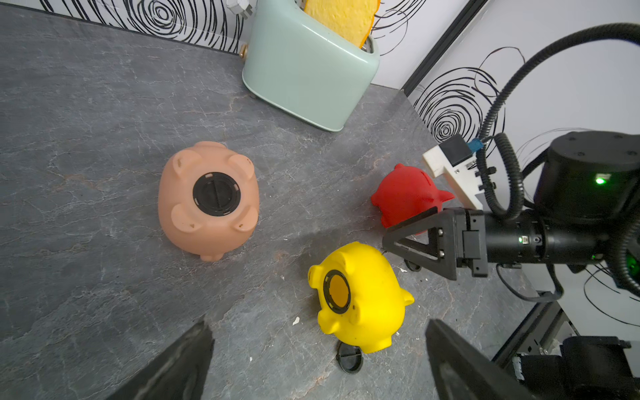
Which is closer to the robot gripper's fingertips: the loose black cap at (x=349, y=358), or the red piggy bank at (x=405, y=194)?
A. the loose black cap
B. the red piggy bank
Answer: A. the loose black cap
Which is it in the photo: is the pale pink piggy bank at (x=207, y=199) to the left or to the right of the red piggy bank at (x=405, y=194)?
A. right
B. left
Answer: B. left
With the loose black cap at (x=349, y=358) as the fixed target, is the pale pink piggy bank at (x=207, y=199) moved down or up in the image?
A. down
B. up
Answer: A. down
The red piggy bank at (x=405, y=194) is fixed in place. Closer to the camera or farther from it: which way does the pale pink piggy bank at (x=207, y=199) have to go to reach it?
A. farther
B. closer
Answer: A. farther
